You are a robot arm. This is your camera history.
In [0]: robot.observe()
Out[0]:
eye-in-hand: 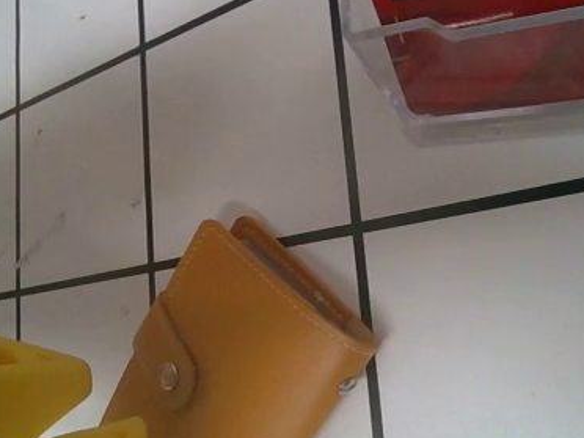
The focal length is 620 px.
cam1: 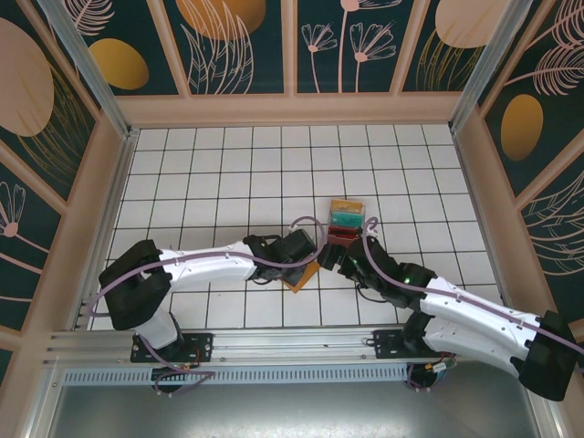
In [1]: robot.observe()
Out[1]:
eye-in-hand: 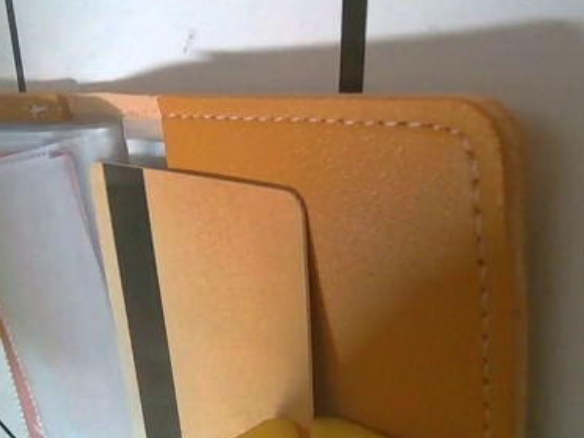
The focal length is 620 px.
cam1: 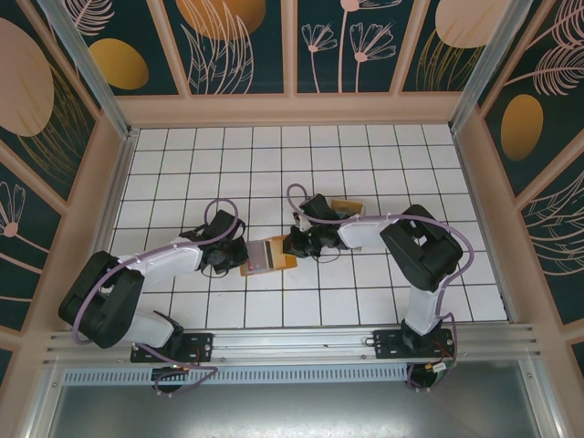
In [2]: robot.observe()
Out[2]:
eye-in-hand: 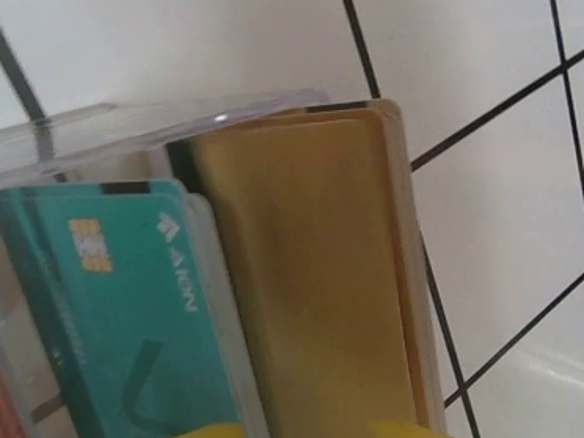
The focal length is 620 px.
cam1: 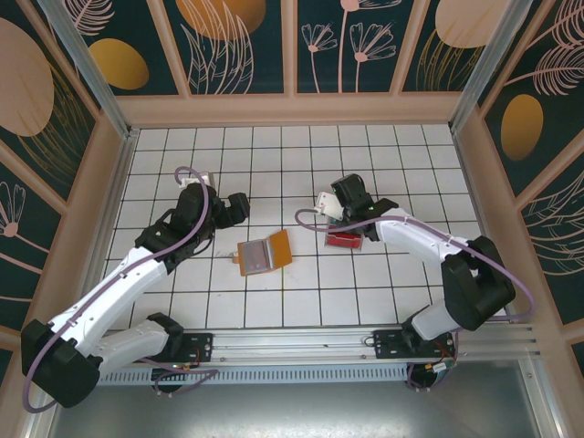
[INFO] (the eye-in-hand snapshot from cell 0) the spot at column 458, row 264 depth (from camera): 18.5 centimeters
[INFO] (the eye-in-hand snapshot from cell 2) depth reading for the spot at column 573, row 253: 28.6 centimeters
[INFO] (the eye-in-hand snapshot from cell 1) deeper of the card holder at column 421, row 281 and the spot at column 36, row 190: The spot at column 36, row 190
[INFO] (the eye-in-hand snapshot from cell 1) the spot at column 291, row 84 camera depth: 8.8 centimeters
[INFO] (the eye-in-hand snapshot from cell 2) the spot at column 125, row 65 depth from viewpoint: 15.9 centimeters
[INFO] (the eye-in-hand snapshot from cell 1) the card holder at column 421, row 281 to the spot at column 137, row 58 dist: 6.9 centimeters
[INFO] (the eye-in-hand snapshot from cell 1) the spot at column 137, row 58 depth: 11.2 centimeters
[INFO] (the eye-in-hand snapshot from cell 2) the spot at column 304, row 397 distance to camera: 13.3 centimeters
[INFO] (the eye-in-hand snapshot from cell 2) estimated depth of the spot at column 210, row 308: 10.6 centimeters
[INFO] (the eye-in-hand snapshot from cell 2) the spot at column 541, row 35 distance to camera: 24.8 centimeters
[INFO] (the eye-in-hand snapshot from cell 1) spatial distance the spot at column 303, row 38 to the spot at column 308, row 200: 2.2 centimeters
